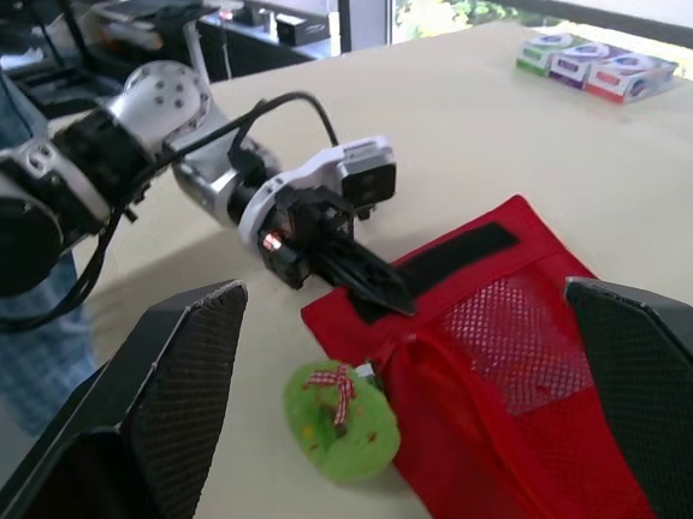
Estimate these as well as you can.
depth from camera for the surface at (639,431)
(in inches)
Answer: Approximately 3.0 inches.
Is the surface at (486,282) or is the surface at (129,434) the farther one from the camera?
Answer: The surface at (486,282).
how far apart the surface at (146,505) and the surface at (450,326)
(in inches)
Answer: Approximately 9.4 inches.
